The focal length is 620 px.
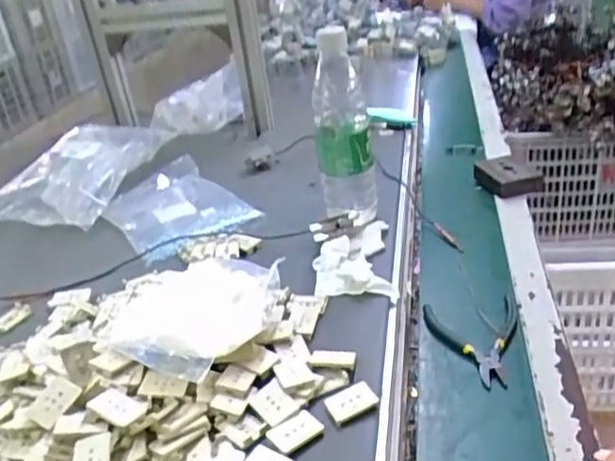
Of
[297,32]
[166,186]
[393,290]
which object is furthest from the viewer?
[297,32]

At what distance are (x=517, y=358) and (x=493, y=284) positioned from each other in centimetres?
11.7

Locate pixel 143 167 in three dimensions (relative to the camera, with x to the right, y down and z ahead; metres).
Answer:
(-0.228, -0.087, 0.883)

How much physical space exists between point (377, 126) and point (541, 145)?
65.7 centimetres

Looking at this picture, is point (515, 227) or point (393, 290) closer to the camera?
point (393, 290)

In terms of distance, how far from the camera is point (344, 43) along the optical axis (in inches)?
24.40

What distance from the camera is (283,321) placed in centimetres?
57.3

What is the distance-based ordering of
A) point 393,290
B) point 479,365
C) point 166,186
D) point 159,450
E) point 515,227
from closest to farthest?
point 159,450 < point 479,365 < point 393,290 < point 515,227 < point 166,186

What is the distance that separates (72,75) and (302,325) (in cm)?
243.2

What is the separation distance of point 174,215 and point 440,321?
369 mm

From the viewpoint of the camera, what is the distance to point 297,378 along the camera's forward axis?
0.508 m

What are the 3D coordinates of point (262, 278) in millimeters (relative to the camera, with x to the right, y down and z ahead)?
(-42, 45, 580)

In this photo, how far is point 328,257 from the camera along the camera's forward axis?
65.0 centimetres

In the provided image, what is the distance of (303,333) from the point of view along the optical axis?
0.563 m

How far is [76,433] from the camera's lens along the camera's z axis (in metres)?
0.466

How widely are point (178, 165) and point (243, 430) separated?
1.545 feet

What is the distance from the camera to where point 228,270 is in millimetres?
586

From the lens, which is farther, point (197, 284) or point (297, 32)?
point (297, 32)

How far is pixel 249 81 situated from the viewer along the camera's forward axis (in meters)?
0.964

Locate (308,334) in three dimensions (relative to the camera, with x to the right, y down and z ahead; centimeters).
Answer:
(0.1, 9.4, 56.4)

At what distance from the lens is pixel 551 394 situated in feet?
1.693

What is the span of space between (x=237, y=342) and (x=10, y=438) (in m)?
0.187
